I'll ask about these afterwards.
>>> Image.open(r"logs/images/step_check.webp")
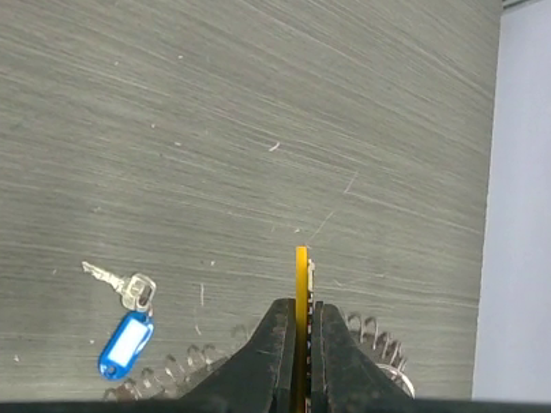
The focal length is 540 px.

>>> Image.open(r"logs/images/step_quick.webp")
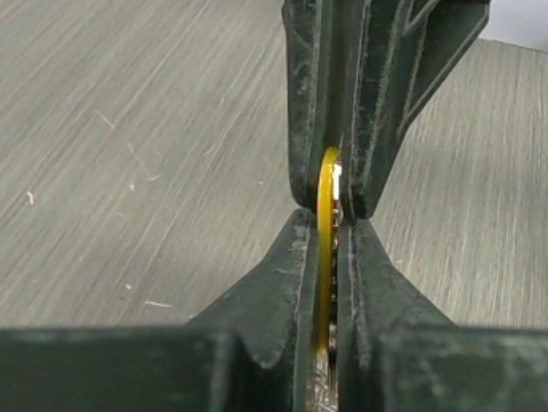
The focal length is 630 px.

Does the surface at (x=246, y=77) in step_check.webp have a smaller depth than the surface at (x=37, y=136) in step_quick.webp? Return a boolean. true
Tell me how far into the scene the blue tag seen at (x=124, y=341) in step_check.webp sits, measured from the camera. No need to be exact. roughly 0.36 m
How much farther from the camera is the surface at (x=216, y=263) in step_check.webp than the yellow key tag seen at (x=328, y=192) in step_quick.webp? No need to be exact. 0.29 m
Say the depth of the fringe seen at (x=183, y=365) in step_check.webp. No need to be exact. roughly 0.39 m
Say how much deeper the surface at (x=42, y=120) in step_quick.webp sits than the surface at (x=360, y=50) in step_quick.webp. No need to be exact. roughly 0.41 m
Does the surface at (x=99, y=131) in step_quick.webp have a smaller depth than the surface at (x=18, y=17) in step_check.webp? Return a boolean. false
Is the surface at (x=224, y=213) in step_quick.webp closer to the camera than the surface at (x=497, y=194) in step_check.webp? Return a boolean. true
